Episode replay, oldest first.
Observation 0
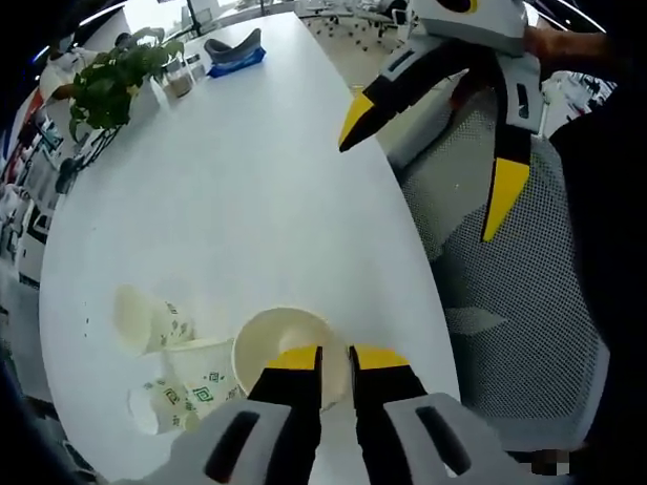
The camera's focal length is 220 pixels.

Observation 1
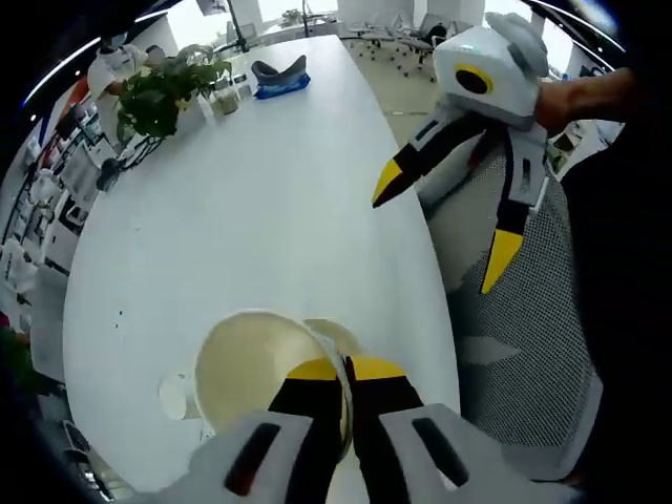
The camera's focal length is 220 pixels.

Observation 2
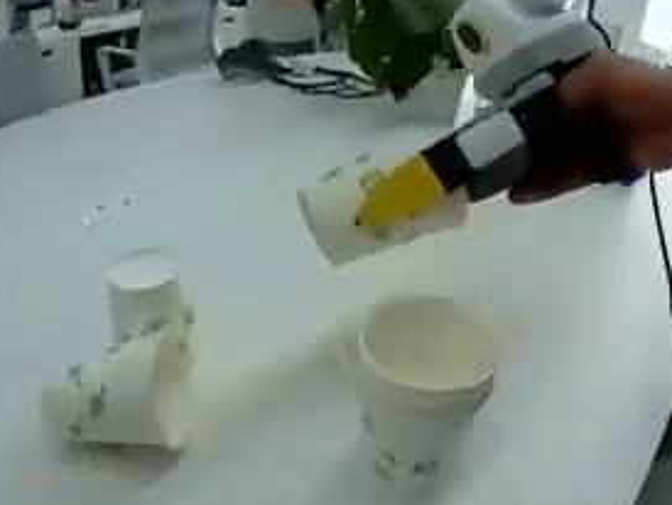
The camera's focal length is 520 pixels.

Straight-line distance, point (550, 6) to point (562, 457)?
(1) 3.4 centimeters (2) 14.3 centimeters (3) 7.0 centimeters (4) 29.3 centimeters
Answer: 4
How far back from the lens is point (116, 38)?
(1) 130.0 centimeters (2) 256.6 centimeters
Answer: 2
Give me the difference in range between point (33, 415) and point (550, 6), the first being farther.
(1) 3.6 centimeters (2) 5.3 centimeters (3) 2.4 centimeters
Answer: 2
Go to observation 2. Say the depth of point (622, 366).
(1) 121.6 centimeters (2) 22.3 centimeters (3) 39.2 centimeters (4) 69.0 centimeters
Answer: 3
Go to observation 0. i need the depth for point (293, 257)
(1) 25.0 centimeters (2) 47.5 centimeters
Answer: 1
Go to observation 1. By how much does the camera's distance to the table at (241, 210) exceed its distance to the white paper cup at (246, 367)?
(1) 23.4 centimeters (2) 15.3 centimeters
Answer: 1
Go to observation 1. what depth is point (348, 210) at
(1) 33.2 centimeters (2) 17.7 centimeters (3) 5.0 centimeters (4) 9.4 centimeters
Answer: 1
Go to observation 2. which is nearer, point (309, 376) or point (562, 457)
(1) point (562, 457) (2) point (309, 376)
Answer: 1
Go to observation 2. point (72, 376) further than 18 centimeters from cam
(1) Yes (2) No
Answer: 1
